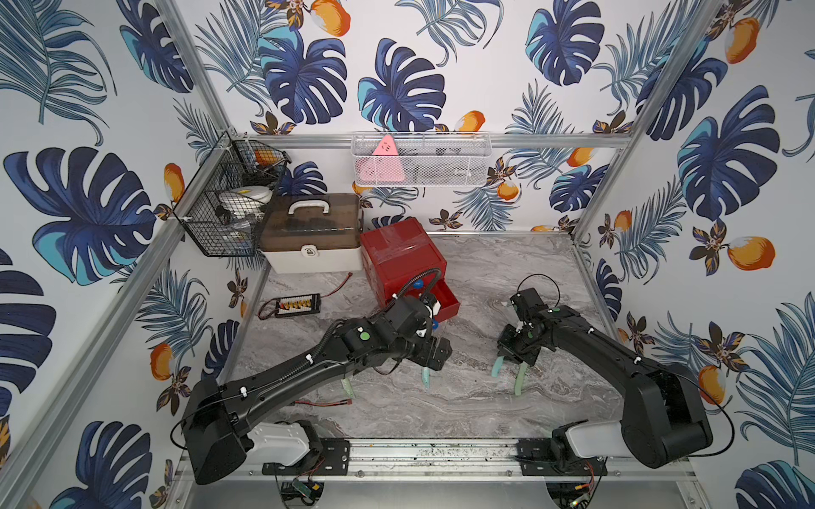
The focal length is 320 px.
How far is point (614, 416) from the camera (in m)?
0.820
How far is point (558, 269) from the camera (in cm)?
113.9
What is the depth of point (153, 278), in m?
0.634
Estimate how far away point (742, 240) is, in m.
0.640
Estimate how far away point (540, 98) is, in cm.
87.3
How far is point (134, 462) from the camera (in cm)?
62.8
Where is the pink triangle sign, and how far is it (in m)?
(387, 148), 0.901 m
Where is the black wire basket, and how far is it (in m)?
(224, 212), 0.845 m
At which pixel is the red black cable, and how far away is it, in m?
(348, 401), 0.847 m
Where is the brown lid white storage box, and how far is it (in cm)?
(310, 233), 102.1 cm
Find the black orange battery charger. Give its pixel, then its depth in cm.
(297, 305), 101.3 cm
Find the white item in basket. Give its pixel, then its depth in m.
(248, 202), 0.817 m
